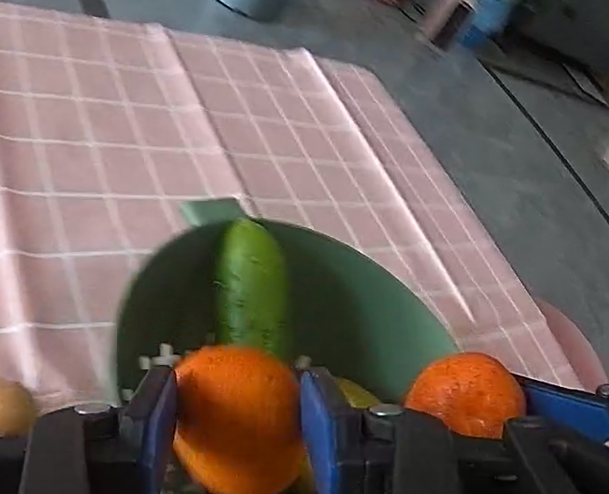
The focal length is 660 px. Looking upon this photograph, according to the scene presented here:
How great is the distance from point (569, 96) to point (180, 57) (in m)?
2.758

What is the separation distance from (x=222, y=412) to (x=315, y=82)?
0.535 metres

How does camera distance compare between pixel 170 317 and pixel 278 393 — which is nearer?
pixel 278 393

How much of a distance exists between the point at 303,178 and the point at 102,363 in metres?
0.253

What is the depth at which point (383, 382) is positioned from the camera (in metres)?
0.366

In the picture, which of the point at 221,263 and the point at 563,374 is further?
the point at 563,374

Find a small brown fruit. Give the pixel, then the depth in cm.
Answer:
(4, 404), 25.5 cm

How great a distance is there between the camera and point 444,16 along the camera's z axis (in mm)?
2108

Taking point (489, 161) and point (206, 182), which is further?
point (489, 161)

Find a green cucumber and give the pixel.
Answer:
(250, 285)

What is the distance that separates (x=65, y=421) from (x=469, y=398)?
15.5cm

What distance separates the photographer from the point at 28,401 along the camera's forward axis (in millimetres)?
262

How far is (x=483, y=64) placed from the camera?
95.29 inches

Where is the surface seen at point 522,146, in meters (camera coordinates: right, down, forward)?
(0.714, -0.323, 2.037)

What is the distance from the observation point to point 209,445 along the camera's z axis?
14.2 cm

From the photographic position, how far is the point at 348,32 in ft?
6.229

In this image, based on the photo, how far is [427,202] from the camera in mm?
600

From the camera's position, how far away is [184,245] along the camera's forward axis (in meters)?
0.294

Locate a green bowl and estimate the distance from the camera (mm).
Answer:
(367, 316), 362 mm

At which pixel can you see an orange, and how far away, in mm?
[240,417], 142 mm

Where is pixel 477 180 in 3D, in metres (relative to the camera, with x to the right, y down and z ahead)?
(0.458, -0.173, 1.682)
